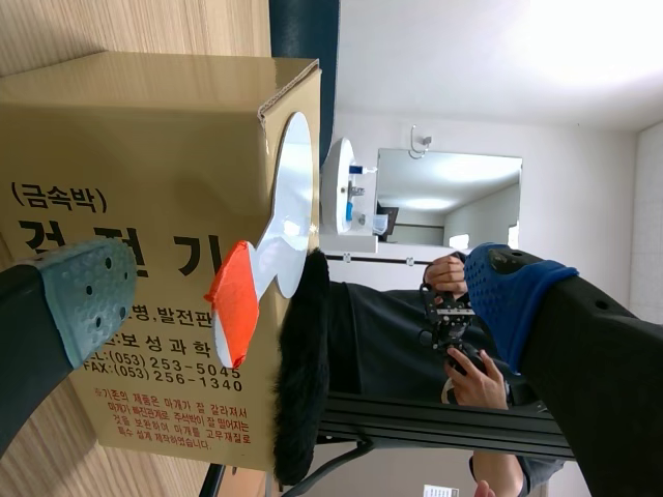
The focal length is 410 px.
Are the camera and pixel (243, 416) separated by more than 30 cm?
No.
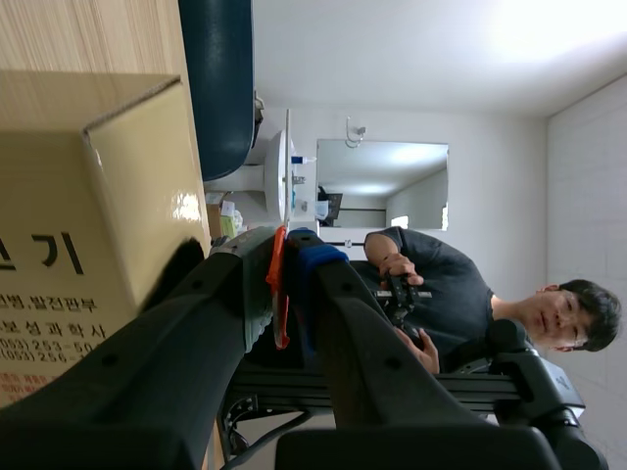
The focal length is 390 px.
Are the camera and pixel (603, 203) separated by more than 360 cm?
No.
